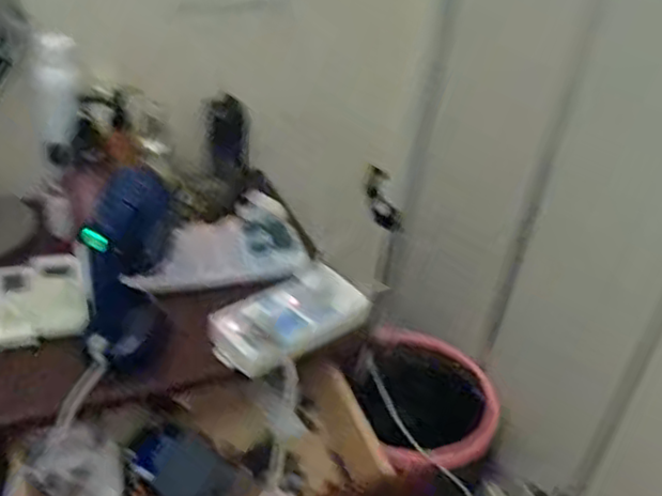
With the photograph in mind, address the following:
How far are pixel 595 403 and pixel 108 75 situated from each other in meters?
0.770

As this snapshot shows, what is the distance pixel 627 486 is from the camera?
926 millimetres

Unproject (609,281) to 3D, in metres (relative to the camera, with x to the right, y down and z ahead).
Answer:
(0.338, 0.041, 0.925)

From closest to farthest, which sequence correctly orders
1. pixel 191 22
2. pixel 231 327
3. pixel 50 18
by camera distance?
pixel 231 327, pixel 50 18, pixel 191 22

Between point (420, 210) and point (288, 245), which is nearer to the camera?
point (288, 245)

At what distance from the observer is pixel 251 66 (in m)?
1.095

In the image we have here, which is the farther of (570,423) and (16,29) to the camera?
(570,423)

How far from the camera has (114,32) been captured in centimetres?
100.0

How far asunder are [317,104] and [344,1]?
6.08 inches

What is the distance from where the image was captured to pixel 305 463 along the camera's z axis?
37.02 inches

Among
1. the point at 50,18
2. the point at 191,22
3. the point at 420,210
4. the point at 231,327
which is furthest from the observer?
the point at 420,210

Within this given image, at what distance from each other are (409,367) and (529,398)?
175 mm

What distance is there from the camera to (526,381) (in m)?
1.076

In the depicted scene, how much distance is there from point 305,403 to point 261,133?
41.3cm

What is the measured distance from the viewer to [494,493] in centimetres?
110.7

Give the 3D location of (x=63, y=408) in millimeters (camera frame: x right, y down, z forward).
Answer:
(-266, 160, 728)

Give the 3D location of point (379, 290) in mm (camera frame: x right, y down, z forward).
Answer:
(72, 63, 1121)

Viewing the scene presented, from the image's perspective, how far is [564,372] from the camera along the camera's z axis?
3.308 feet

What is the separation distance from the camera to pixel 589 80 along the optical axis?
2.921 ft

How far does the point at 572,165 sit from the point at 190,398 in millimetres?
552

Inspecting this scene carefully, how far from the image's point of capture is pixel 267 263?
0.954m

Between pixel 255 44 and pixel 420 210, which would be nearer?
pixel 255 44

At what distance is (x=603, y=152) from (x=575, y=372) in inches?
11.49
